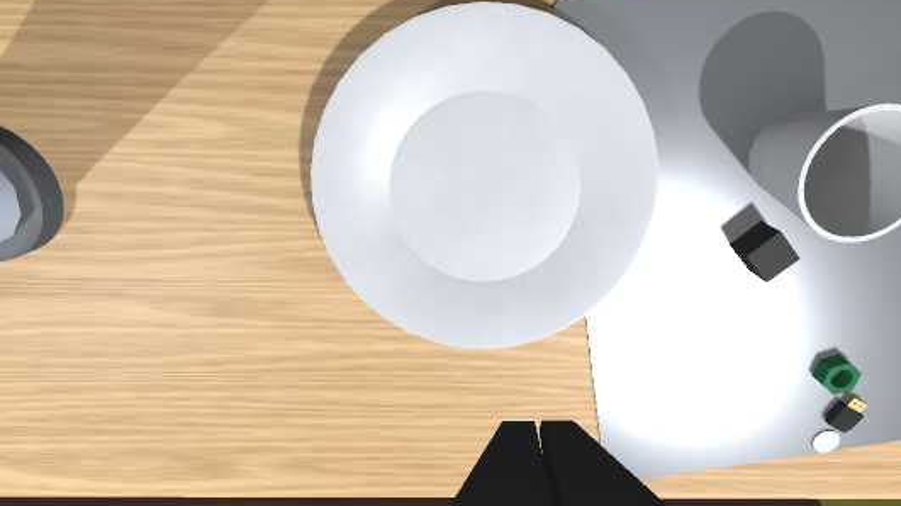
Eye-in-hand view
**Question:** Should the end effector go left or right so it's aligned with the spot at pixel (56, 78)?
**Answer:** Left

**Question:** Project the fingertip-to-cube vector onto the approach axis: how long is it?
**Answer:** ~26.1 cm

**Question:** Measured only along the gripper's pointing direction, how far away from the fingertips is the nut?
**Answer:** ~28.3 cm

